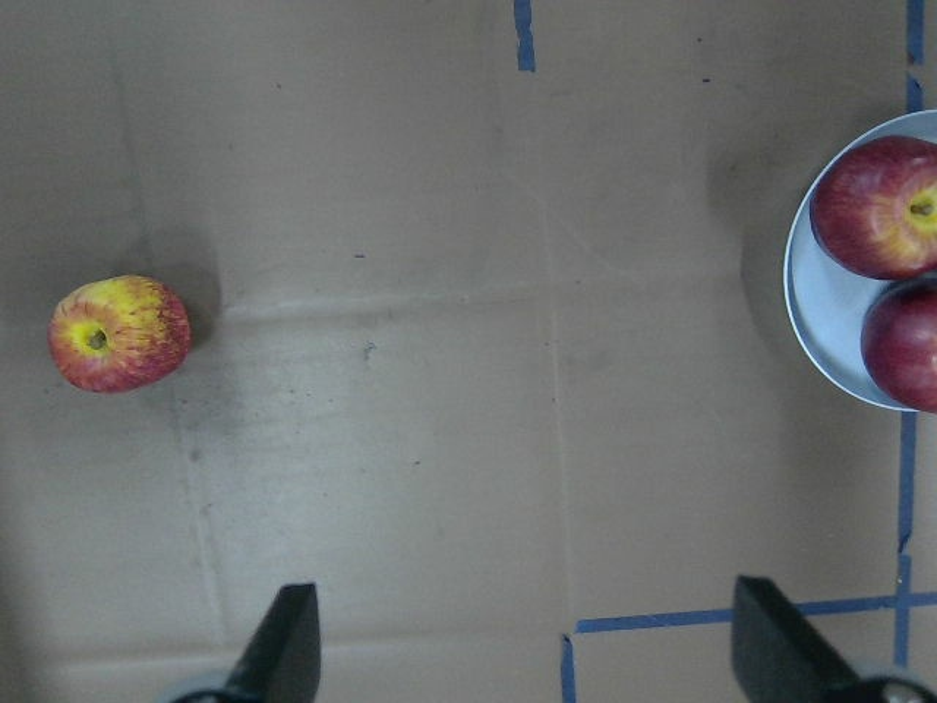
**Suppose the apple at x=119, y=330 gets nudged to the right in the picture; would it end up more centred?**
Yes

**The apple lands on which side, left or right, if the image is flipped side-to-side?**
Right

